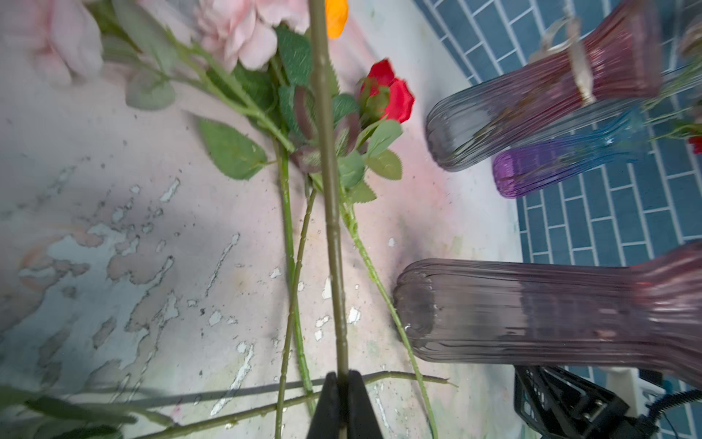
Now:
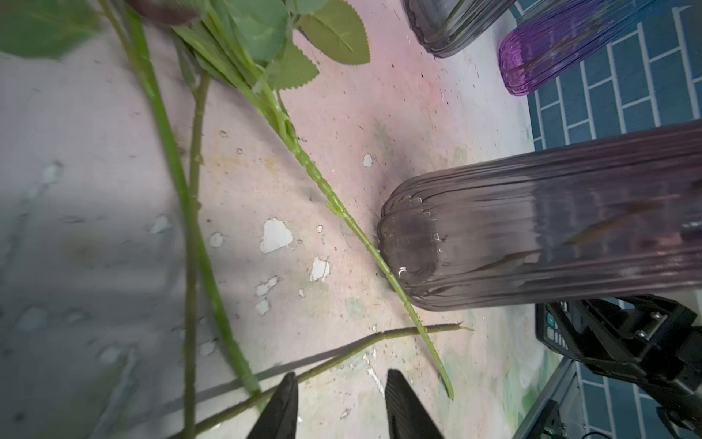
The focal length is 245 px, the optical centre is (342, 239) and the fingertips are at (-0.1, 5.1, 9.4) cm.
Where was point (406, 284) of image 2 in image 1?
[410, 336]
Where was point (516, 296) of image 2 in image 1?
[491, 356]
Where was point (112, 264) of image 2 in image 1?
[251, 293]
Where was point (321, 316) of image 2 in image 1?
[351, 349]
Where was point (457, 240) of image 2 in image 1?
[450, 311]
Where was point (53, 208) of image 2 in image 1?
[233, 258]
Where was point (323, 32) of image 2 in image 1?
[375, 161]
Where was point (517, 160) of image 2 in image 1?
[500, 265]
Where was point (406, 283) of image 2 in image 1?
[410, 336]
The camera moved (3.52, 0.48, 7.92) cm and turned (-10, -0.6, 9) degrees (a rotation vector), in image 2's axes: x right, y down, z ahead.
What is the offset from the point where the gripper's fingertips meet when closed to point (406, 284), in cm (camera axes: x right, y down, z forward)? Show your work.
Match in image 1: (410, 336)
Lens distortion: small, but non-square pixels can throw off triangulation
Depth by eye ≈ 17.8 cm
Right of the camera ≈ 4.7 cm
Down from the camera ≈ 3.0 cm
Offset = (right, down, depth) - fingertips = (4.7, 3.0, 17.8) - (-0.1, 5.1, 9.4) = (4.8, -2.1, 8.4) cm
Between the fingers? no
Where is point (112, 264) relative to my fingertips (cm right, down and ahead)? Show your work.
Match in image 1: (251, 293)
Lens distortion: small
Without the rotation = (251, 293) rotated by (10, 0.6, -9) degrees = (262, 262)
Parallax in x = 262 - 112 = 150 px
Pixels from centre = 262 - 342 = -80 px
Depth = (focal length × move right - pixels from centre × move ahead) / parallax = (245 × 3.52 - (-80) × 7.92) / 150 = (862.4 - (-633.6)) / 150 = 1496 / 150 = 10.0 cm
Right of the camera = (x - centre x) × depth / focal length = (112 - 342) × 10.0 / 245 = -9.4 cm
Down from the camera = (y - centre y) × depth / focal length = (264 - 239) × 10.0 / 245 = 1.0 cm
Offset = (right, down, depth) - fingertips = (-9.4, 1.0, 10.0) - (-0.1, 5.1, 9.4) = (-9.3, -4.1, 0.6) cm
Between the fingers? no
